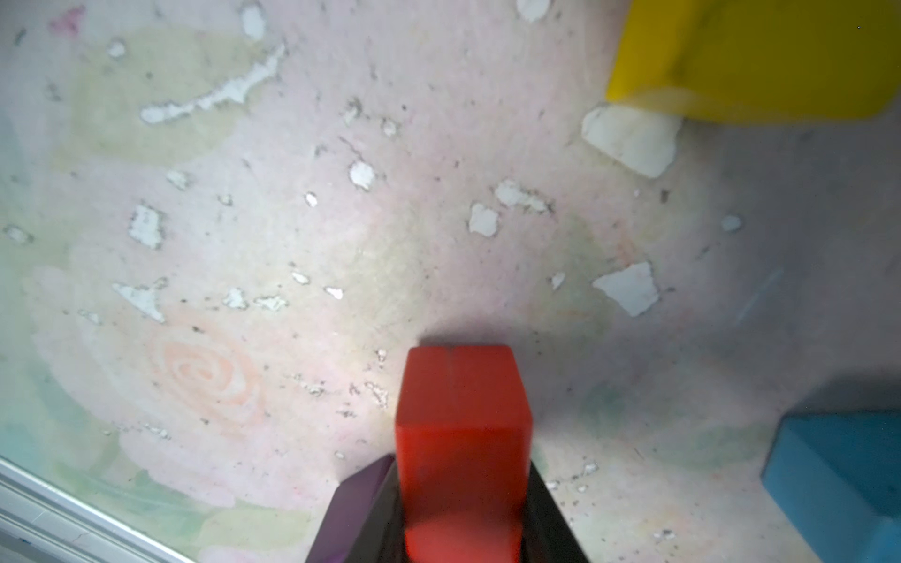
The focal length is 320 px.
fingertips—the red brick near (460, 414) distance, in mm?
37
